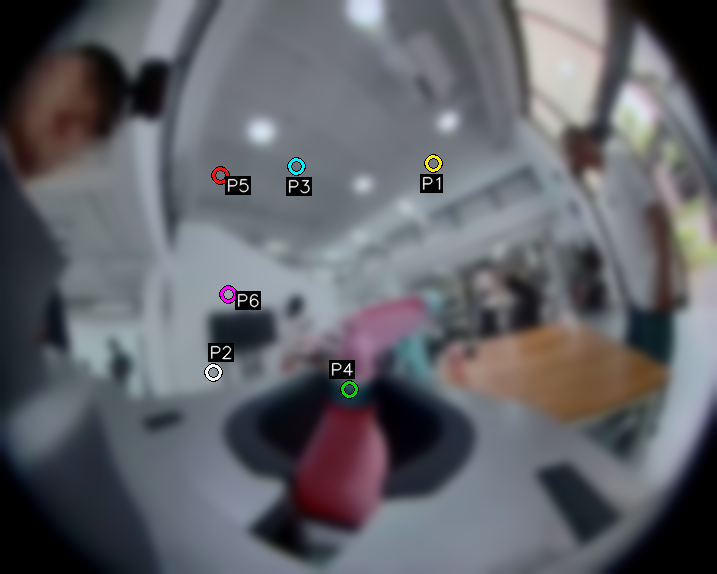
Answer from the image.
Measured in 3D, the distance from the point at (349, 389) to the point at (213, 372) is 3.29 m.
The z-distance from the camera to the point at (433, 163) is 3.90 m.
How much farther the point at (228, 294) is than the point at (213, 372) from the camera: 0.55 m.
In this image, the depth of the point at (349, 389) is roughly 0.10 m.
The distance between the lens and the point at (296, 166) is 3.35 m.
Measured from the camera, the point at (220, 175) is 2.84 m away.
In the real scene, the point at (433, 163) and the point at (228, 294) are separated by 5.77 m, point to point.
